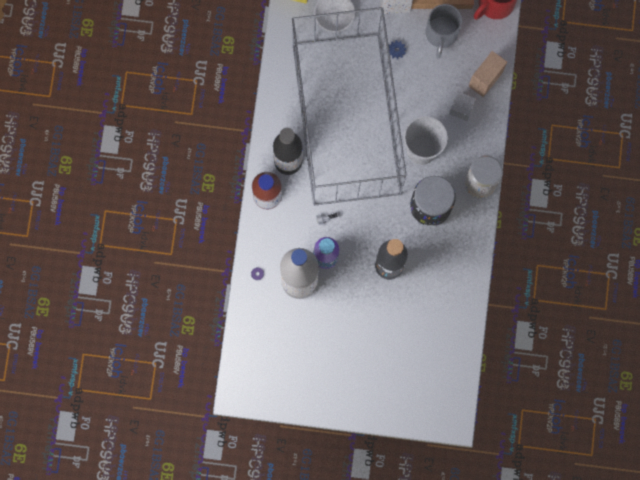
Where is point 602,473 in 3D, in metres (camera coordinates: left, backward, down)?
(-0.725, -4.172, 0.599)

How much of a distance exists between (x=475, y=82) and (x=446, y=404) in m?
0.673

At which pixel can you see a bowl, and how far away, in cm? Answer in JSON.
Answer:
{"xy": [331, 20], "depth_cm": 347.3}

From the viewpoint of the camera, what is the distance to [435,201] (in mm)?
3292

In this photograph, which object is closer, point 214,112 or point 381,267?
point 381,267

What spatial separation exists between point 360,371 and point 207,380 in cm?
94.4

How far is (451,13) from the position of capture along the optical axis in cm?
343.7

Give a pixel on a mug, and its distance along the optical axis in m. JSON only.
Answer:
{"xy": [443, 27], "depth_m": 3.473}

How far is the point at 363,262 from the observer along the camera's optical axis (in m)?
3.385

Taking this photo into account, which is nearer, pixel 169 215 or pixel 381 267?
pixel 381 267

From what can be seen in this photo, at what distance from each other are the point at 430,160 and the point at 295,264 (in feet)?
1.453

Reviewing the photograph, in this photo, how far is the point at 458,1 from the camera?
135.99 inches

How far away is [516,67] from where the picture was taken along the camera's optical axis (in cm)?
436.2

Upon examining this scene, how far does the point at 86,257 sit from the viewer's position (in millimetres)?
4261

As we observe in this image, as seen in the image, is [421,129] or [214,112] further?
[214,112]

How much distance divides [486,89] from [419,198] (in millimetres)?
287

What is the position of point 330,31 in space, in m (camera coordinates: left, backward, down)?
(-0.022, -3.448, -0.442)

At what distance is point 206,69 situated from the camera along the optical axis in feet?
14.285

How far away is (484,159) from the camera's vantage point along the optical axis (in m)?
3.301
